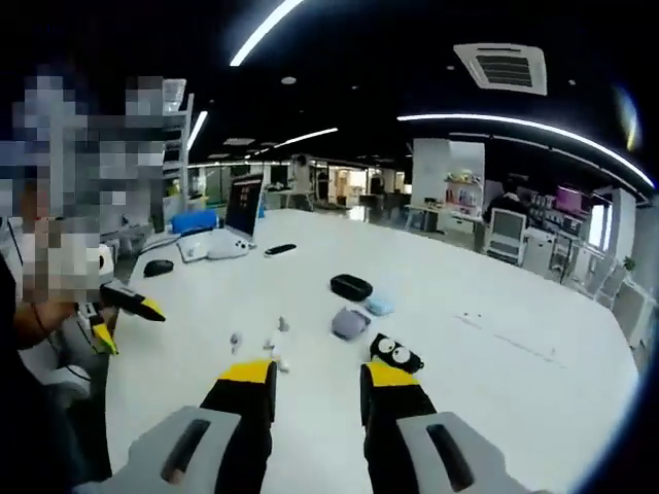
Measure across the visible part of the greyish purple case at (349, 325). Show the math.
Physical size ≈ 4.8 cm
Opposite edges: (335, 314), (360, 333)
Size in pixels = √((360 - 335)² + (333 - 314)²) = 31 px
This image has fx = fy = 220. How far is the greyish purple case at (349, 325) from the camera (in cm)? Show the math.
Depth = focal length · physical size / size in pixels = 220 · 4.8 / 31 = 34.1 cm
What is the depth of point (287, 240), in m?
0.820
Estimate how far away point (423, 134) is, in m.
3.979
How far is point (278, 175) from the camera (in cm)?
544.1
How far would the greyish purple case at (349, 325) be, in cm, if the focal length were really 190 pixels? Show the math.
Depth = focal length · physical size / size in pixels = 190 · 4.8 / 31 = 29.4 cm
